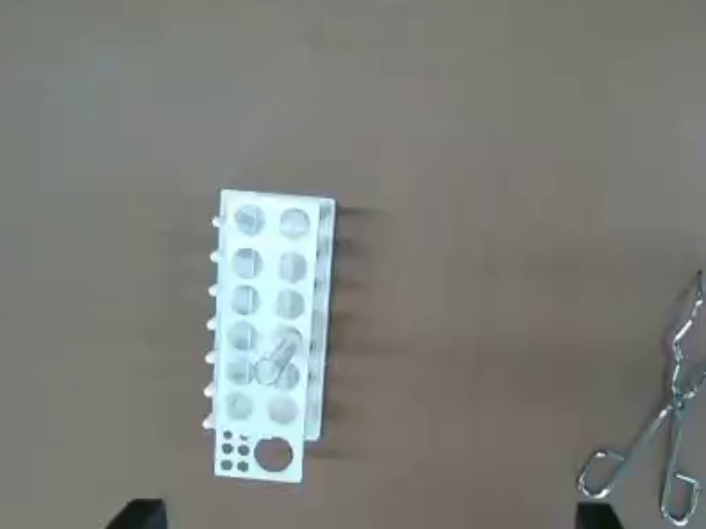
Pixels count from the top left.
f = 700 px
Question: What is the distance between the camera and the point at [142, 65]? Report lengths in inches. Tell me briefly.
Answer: The distance between the lens and the point at [142, 65] is 24.2 inches.

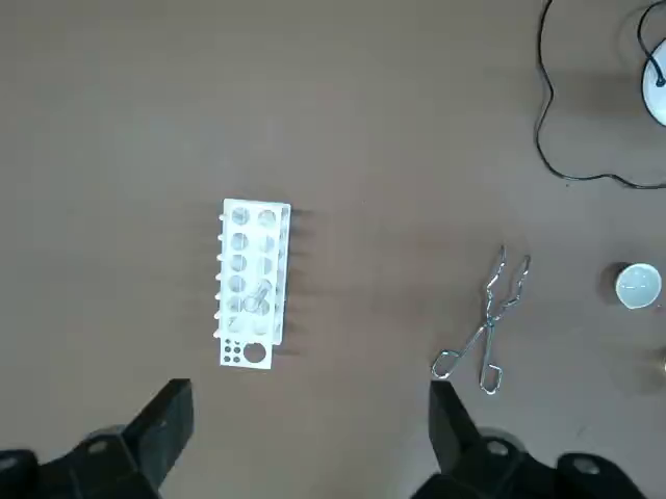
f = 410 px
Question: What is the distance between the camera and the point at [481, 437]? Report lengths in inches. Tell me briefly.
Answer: The distance between the lens and the point at [481, 437] is 4.0 inches.

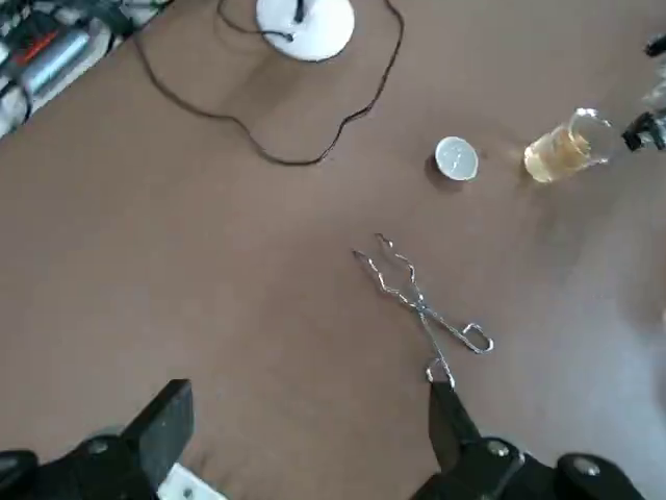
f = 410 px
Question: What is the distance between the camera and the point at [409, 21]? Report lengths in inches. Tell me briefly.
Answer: The distance between the lens and the point at [409, 21] is 24.5 inches.

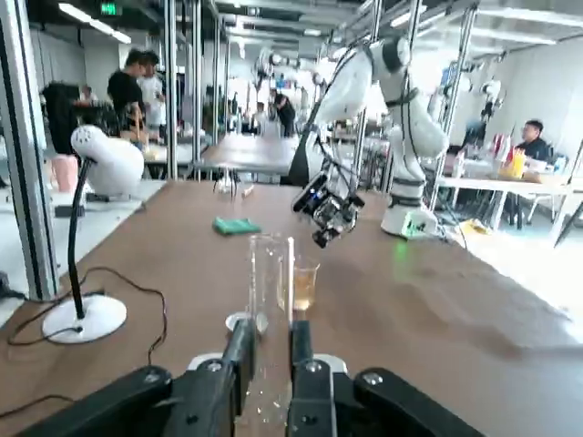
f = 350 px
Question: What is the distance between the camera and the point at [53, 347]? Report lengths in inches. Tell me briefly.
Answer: The distance between the lens and the point at [53, 347] is 23.2 inches.

